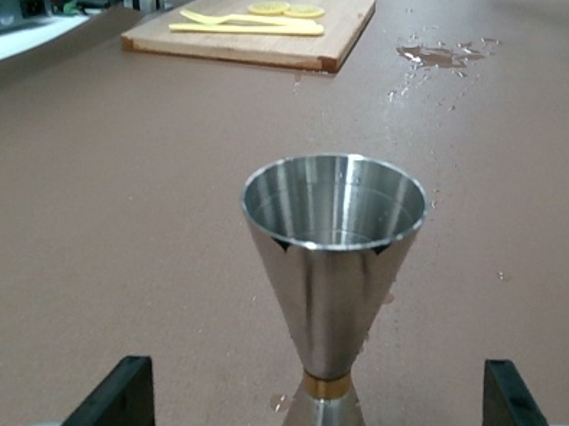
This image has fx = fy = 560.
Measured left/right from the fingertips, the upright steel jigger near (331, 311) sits 4 millimeters to the right.
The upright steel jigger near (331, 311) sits 136 millimeters from the camera.
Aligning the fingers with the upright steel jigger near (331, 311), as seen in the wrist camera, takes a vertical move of 27 millimeters up.
